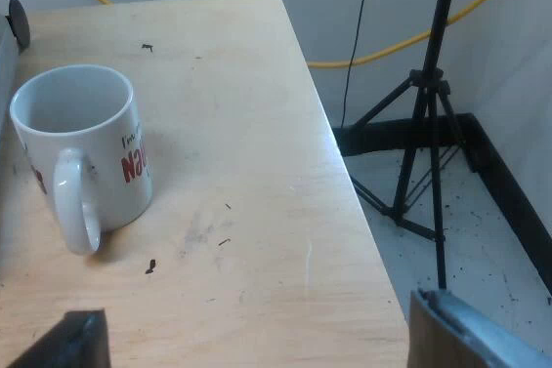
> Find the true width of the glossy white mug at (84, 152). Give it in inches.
3.1 in
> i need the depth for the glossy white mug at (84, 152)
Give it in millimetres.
389 mm
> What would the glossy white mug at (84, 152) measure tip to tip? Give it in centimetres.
12.4 cm
